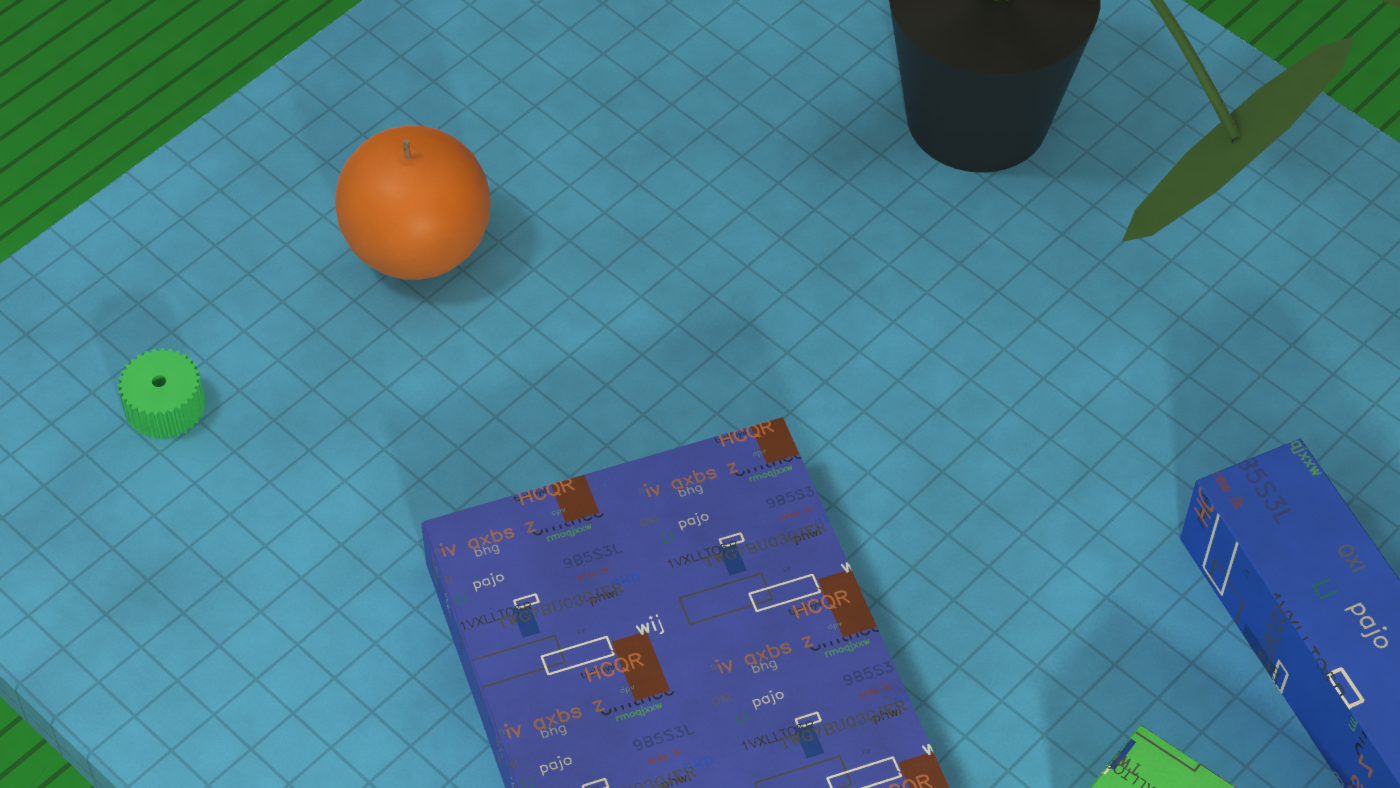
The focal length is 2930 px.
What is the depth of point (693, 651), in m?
1.113
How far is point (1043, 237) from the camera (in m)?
1.269
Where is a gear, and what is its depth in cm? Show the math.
Pixel: (161, 393)
Endpoints: (151, 352), (172, 435)
Size in the image = √((172 − 151)² + (435 − 352)²) = 86 px
Physical size ≈ 3.6 cm
Depth = focal length × physical size / size in the image = 2930 × 3.6 / 86 = 122.7 cm
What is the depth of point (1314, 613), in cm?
111.0
